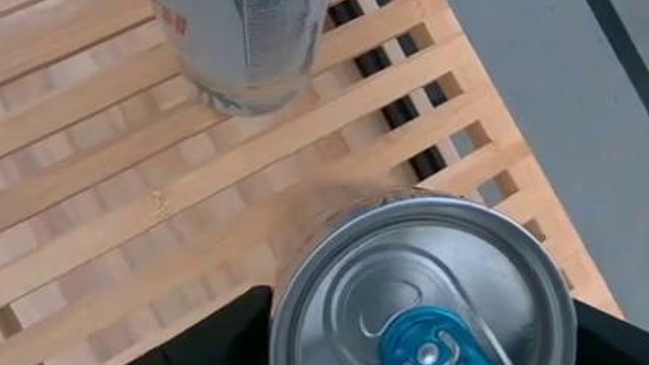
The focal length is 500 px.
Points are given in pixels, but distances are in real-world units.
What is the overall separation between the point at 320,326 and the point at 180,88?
6.62 inches

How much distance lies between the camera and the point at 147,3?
228mm

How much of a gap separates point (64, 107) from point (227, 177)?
0.238ft

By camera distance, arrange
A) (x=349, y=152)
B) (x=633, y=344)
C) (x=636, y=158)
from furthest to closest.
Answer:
(x=636, y=158), (x=349, y=152), (x=633, y=344)

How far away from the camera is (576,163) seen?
137.3cm

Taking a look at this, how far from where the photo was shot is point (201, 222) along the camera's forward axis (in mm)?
212

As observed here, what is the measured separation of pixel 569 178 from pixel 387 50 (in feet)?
4.269

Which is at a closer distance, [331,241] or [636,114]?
[331,241]

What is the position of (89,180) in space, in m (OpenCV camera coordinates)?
(-0.097, -0.001, 0.211)

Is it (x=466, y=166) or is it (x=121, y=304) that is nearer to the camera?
(x=121, y=304)

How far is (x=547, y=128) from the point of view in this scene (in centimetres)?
138.6

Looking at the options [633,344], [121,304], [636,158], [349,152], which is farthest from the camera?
[636,158]

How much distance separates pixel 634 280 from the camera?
1310 mm

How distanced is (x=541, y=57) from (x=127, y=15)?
1.437 m

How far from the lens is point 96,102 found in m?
0.217

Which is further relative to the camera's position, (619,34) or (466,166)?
(619,34)

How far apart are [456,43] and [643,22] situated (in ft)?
5.294

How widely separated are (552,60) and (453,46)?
136.8 cm

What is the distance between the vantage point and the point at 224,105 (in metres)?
0.209

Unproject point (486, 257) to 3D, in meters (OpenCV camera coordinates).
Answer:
(0.028, 0.013, 0.083)

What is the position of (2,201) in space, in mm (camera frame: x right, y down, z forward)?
(-128, 8, 205)

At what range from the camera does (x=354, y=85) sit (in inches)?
9.15

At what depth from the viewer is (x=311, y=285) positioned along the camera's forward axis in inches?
3.23
